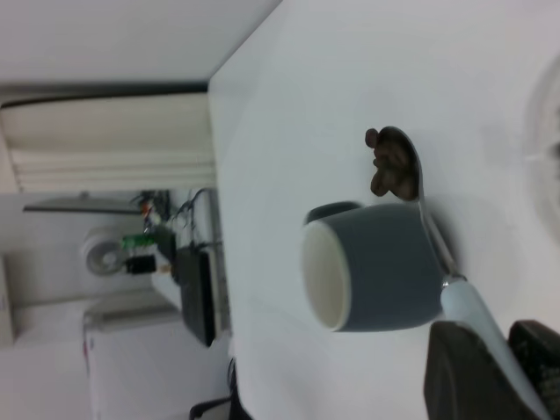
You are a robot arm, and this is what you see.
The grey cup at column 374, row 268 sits 33.7 cm from the camera.
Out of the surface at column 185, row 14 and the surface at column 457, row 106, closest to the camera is the surface at column 457, row 106.
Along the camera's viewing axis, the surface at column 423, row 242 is 35.6 cm out.
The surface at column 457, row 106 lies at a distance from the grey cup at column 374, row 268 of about 12.0 cm.
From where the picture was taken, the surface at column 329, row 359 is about 58.4 cm away.
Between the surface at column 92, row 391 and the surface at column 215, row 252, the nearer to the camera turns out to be the surface at column 215, row 252.
